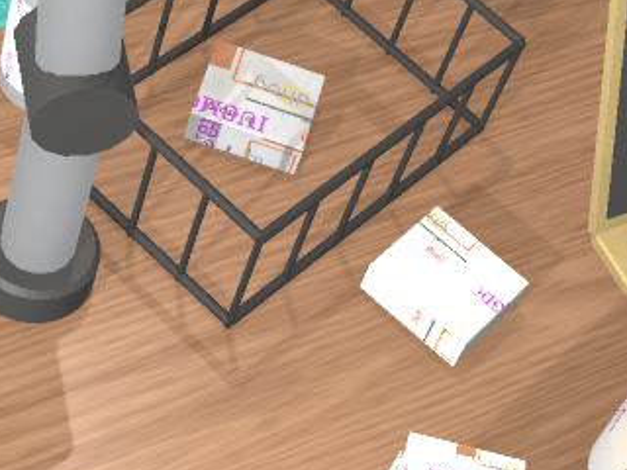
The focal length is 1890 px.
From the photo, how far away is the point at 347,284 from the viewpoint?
1.27 metres

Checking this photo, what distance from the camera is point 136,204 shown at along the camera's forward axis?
122.1cm

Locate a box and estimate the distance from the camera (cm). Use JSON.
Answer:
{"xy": [255, 106], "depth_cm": 130.0}

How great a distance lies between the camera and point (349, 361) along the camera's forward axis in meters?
1.23

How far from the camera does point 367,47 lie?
1397mm

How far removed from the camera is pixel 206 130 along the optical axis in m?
1.29

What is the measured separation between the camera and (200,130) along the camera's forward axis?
1.30m

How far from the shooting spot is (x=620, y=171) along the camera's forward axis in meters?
1.31

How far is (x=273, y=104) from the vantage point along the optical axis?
1.30 m
